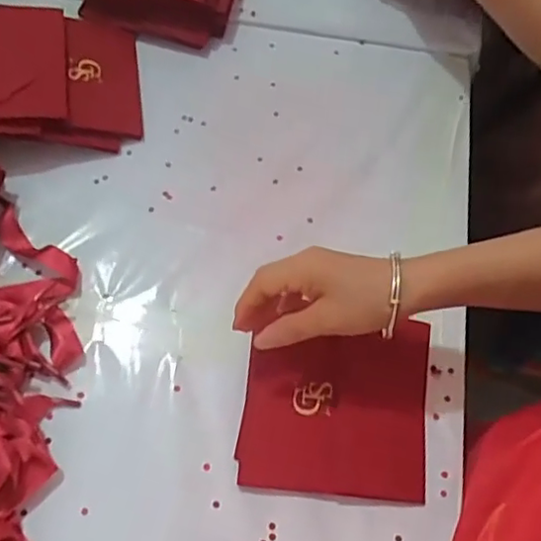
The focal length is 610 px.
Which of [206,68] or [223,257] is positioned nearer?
[223,257]

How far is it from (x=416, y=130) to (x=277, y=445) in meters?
0.34

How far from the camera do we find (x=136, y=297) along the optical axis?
0.52 metres

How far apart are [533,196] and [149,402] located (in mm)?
597

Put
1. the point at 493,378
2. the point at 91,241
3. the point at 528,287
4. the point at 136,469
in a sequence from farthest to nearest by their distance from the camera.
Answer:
1. the point at 493,378
2. the point at 91,241
3. the point at 136,469
4. the point at 528,287

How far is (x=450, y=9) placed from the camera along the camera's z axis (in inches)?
25.55

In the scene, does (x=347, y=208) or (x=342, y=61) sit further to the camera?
(x=342, y=61)

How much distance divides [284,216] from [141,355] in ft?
0.59

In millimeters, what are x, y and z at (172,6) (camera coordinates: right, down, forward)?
(-98, -263, 604)

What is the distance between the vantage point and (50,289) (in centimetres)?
50.5

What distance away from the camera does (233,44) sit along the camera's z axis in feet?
2.11

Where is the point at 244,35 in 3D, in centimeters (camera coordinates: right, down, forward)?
(-2.8, -25.2, 65.0)

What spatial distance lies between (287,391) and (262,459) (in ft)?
0.18

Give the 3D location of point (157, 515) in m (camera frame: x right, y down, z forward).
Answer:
(-0.082, 0.179, 0.441)

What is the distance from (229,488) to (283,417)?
0.213 feet

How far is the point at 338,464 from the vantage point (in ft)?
1.49

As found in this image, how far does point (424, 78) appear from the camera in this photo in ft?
2.08

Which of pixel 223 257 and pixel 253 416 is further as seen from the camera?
pixel 223 257

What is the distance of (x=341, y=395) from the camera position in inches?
18.69

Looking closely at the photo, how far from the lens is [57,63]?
56.4 centimetres

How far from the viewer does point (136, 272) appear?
523 mm

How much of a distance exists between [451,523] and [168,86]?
469 mm

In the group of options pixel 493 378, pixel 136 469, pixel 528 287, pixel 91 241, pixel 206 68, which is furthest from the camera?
pixel 493 378
